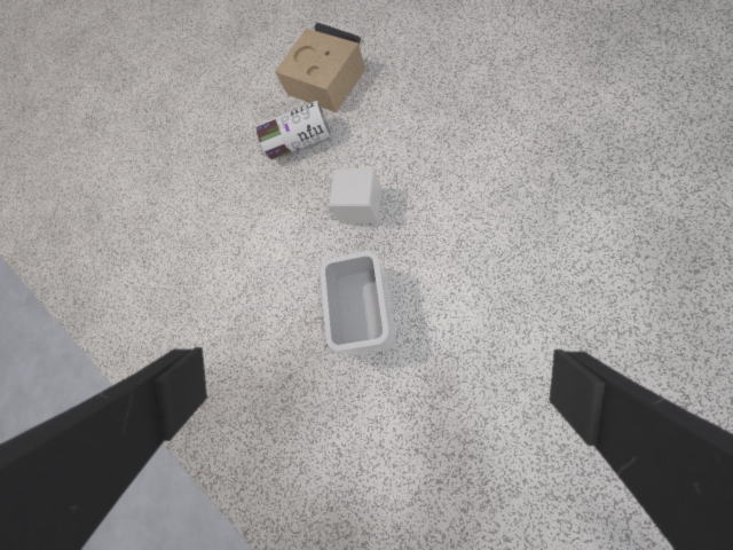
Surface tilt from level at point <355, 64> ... 90°
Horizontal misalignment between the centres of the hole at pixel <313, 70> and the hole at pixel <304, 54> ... 0.025 m
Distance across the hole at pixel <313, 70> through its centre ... 0.012 m
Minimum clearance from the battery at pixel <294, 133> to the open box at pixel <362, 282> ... 0.129 m
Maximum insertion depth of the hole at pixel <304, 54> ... 0.003 m
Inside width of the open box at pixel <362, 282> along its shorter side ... 0.037 m
